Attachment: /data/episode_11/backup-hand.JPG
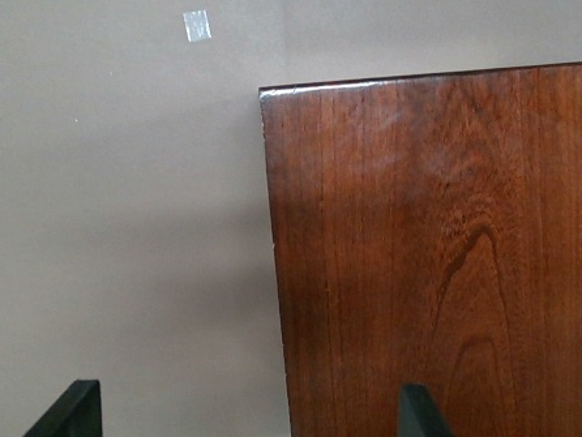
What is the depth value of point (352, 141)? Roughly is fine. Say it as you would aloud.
Thirty-five centimetres.

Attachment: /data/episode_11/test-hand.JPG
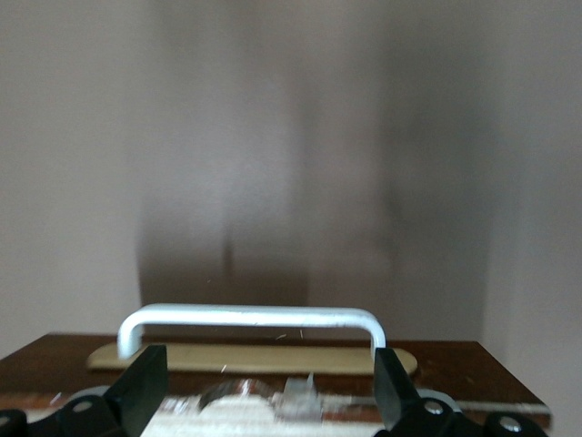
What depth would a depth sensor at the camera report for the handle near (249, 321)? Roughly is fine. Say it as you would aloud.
Twenty-two centimetres.

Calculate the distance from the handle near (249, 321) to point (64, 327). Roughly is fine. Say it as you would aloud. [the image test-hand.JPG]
Twenty-eight centimetres.

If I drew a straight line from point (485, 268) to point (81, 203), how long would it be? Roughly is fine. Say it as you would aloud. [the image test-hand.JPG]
Forty-one centimetres.

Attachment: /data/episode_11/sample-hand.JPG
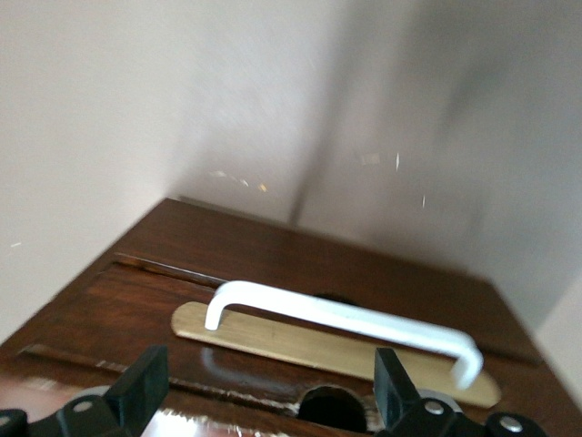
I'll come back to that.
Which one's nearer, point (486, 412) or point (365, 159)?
Point (486, 412).

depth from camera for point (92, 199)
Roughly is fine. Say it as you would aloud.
Thirty-six centimetres.

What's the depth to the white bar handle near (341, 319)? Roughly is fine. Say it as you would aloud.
Twenty centimetres.

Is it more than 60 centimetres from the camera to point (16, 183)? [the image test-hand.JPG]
Nope.

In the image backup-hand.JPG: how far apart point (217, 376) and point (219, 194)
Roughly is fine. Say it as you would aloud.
Twenty-two centimetres.

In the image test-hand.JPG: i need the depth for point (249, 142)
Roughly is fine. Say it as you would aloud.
Thirty-four centimetres.

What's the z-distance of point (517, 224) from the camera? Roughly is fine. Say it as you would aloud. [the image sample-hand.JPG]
Thirty-three centimetres.

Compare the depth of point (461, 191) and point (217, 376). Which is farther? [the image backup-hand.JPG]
Point (217, 376).

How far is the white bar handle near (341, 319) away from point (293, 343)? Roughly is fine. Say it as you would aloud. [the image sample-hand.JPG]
Four centimetres.

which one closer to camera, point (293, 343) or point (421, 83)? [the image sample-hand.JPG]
Point (293, 343).

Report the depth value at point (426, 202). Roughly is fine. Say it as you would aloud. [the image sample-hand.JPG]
Thirty-three centimetres.

